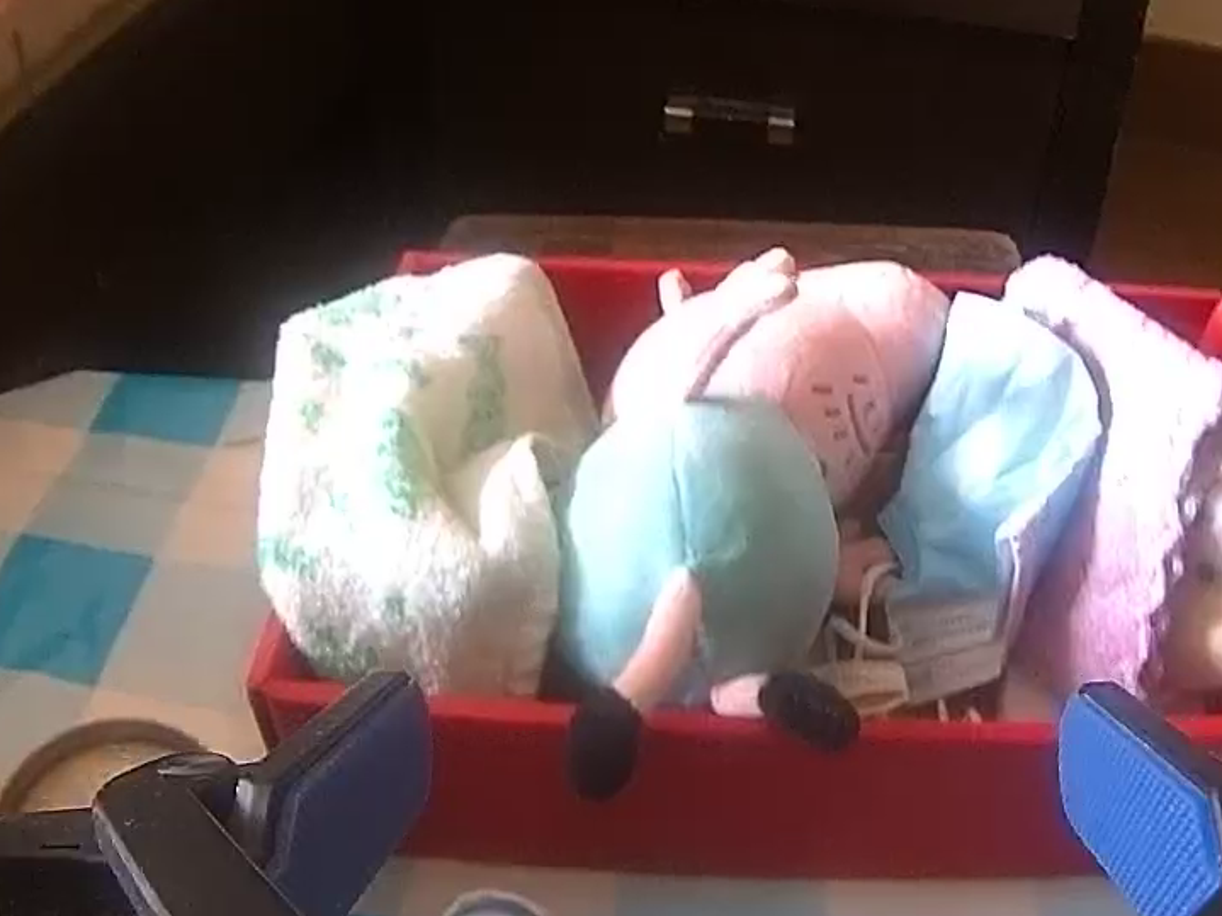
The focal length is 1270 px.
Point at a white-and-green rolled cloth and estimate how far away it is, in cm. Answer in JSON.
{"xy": [401, 471], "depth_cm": 29.2}
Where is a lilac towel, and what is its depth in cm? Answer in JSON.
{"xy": [1149, 488], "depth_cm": 30.2}
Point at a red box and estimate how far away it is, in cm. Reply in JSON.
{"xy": [843, 819], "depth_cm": 29.4}
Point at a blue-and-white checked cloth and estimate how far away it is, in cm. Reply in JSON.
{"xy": [79, 573], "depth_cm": 37.0}
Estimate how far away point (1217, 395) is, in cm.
28.7
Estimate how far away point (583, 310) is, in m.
0.413
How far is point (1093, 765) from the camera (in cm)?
12.8
